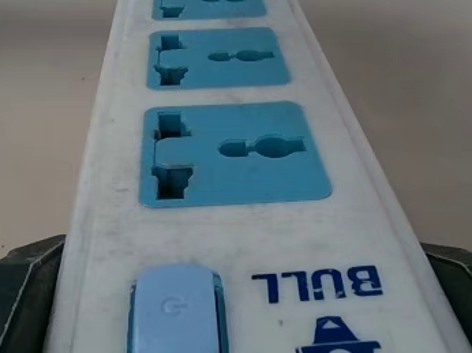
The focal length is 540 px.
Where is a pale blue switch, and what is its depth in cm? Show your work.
Location: (173, 322)
Edge pixels: (133, 327), (217, 327)
Span in pixels = 217 − 133 = 84 px
Actual span ≈ 1.0 cm
Distance = focal length × actual span ÷ span in pixels = 540 × 1.0 ÷ 84 = 6.4 cm
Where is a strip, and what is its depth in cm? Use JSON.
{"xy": [232, 188], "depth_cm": 8.6}
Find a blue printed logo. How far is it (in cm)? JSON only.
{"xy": [337, 335], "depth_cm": 6.5}
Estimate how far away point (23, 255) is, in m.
0.079
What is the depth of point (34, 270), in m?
0.074
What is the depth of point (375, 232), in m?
0.078
